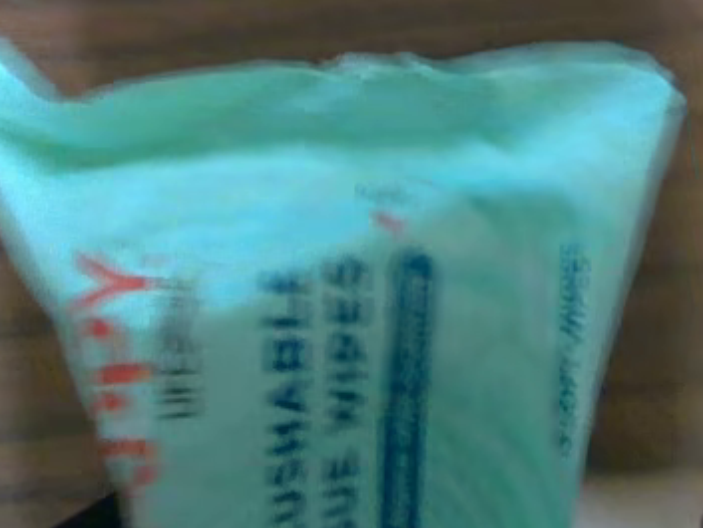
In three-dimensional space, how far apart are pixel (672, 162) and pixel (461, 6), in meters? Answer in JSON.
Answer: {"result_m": 0.042}
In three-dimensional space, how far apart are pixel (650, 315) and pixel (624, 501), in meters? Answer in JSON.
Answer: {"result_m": 0.032}
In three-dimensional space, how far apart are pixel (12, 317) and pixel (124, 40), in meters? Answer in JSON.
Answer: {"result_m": 0.044}
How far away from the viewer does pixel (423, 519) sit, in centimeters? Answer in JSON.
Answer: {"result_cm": 7.2}
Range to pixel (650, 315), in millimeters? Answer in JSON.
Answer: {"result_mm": 102}
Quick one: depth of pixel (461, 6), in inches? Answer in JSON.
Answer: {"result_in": 3.9}
